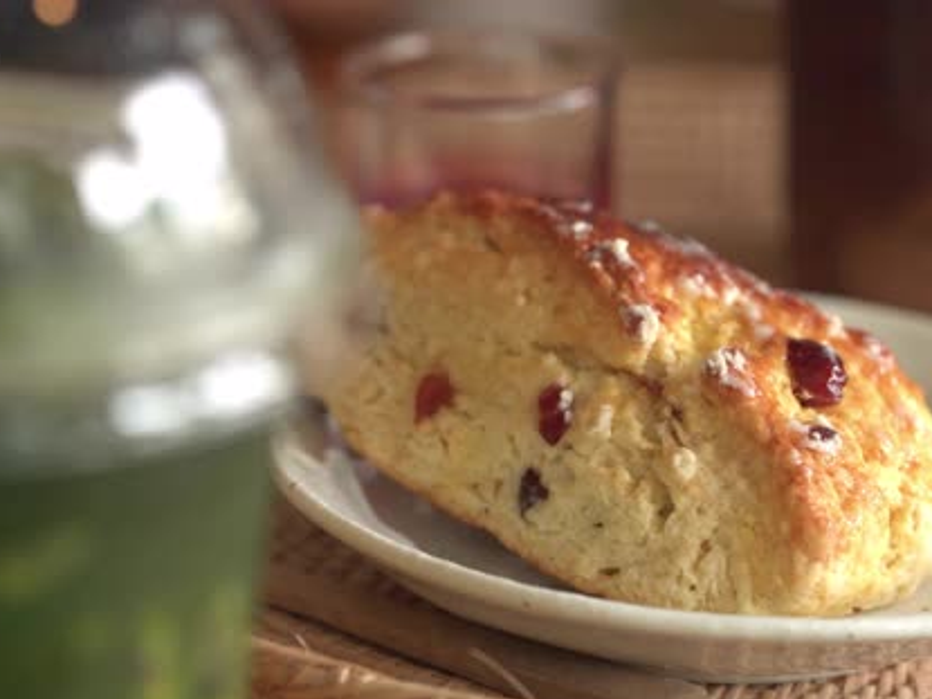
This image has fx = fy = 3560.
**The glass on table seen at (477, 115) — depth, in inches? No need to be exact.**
~28 in

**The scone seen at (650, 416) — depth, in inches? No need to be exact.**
~20 in

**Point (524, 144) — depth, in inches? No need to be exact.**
~28 in

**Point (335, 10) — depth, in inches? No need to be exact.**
~37 in

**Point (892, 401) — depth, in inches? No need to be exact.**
~21 in

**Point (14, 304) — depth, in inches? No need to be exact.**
~15 in

